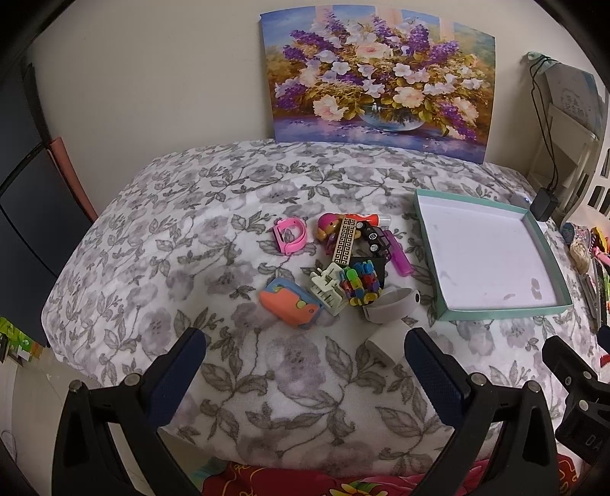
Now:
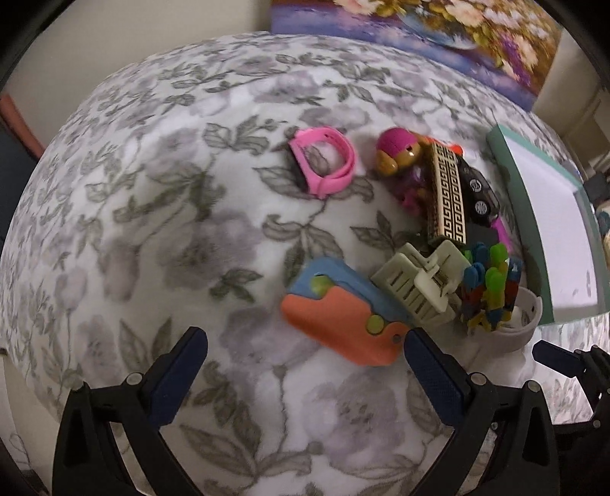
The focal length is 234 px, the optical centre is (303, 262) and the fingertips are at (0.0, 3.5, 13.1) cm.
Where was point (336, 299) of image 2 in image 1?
[283, 293]
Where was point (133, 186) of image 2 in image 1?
[190, 245]
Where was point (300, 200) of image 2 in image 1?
[277, 256]
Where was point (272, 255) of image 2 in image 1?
[260, 280]
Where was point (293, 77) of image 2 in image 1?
[282, 185]
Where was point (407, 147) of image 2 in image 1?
[330, 223]
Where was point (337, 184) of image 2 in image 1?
[294, 247]
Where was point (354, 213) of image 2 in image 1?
[303, 261]
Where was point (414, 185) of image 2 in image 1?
[331, 242]
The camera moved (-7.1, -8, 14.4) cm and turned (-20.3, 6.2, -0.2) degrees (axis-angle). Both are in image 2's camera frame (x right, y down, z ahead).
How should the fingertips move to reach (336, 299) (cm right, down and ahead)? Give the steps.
In image 1: (283, 293)
Lens distortion: small
With the camera's turn undone = (283, 293) rotated by (20.3, -6.2, 0.2) degrees = (256, 209)
Disparity in y = 209 − 299 = -90 px
Pixels from centre = 209 − 262 = -53 px
Depth = (focal length × move down − pixels from centre × move ahead) / disparity = (234 × (-8) − (-53) × 14.4) / (-90) = (-1872 − (-763.2)) / (-90) = -1108.8 / (-90) = 12.3 cm
Right of the camera = (x − centre x) × depth / focal length = (336 − 303) × 12.3 / 234 = 1.7 cm
Down from the camera = (y − centre y) × depth / focal length = (299 − 262) × 12.3 / 234 = 1.9 cm
Offset = (right, down, depth) − fingertips = (1.7, 1.9, 12.3) − (0.0, 3.5, 13.1) = (1.7, -1.6, -0.8) cm
Would the fingertips close on that exact spot? maybe
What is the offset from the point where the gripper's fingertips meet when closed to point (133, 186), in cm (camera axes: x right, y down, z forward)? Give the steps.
In image 1: (190, 245)
Lens distortion: too large to triangulate
Depth ≈ 17.0 cm
Right of the camera ≈ -16.2 cm
Down from the camera ≈ -7.2 cm
Offset = (right, down, depth) − fingertips = (-16.2, -7.2, 17.0) − (0.0, 3.5, 13.1) = (-16.2, -10.7, 3.9) cm
Would the fingertips close on that exact spot? no
